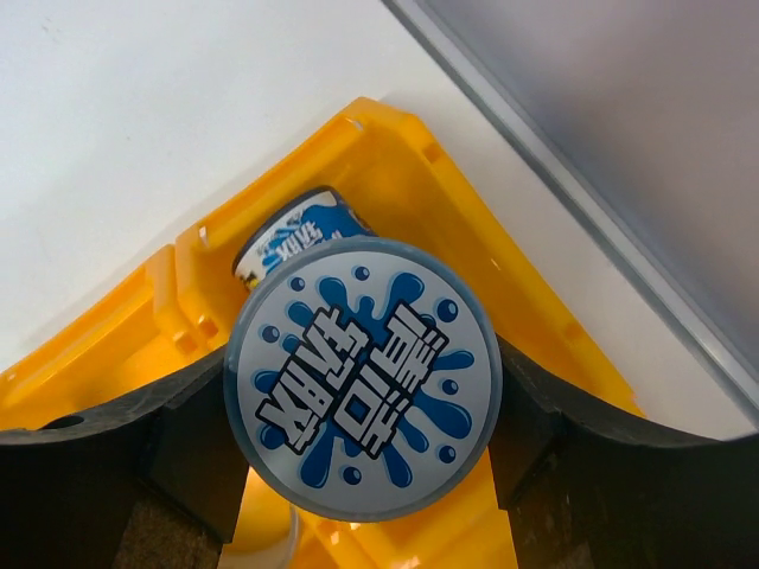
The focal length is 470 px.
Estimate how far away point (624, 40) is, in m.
0.203
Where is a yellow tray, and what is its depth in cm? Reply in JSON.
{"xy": [172, 311], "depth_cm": 18.2}
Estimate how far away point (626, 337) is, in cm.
25.9
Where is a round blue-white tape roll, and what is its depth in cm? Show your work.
Position in the image: (362, 373)
Endpoints: (362, 237), (362, 520)
Span in pixels = 520 − 237 = 283 px
Physical span ≈ 6.0 cm
Distance from the camera = focal length × physical span / span in pixels = 470 × 6.0 / 283 = 10.0 cm
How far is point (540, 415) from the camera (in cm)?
8.2
